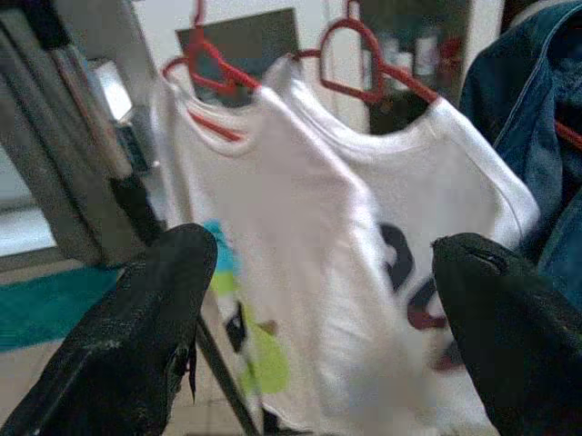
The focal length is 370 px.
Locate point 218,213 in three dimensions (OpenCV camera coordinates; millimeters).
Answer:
(-81, -5, 401)

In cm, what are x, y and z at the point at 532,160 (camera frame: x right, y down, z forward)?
(16.6, -4.0, 25.7)

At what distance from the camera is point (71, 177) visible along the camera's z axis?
40.41 inches

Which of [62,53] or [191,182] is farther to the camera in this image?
[191,182]

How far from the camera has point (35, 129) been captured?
0.956m

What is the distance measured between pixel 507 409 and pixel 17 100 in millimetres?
1160

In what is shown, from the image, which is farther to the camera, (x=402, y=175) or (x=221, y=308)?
(x=221, y=308)

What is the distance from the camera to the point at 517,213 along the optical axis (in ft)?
0.749

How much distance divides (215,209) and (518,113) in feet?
0.945

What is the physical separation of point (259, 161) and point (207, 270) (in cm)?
22.0

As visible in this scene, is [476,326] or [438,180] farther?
[438,180]

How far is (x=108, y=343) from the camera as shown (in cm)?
5.7

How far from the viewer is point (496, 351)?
0.244ft

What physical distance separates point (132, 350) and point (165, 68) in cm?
37.6

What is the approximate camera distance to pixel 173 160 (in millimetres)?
387

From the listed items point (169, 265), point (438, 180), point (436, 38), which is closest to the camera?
point (169, 265)

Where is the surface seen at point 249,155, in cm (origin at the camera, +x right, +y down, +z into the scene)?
(-3.8, -5.2, 31.4)

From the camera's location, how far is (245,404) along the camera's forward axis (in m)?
0.576

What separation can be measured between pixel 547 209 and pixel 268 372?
40.7 cm

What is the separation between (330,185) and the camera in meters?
0.261

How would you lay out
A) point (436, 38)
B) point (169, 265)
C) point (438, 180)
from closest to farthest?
point (169, 265) → point (438, 180) → point (436, 38)

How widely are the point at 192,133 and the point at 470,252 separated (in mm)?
312

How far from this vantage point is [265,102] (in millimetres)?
262
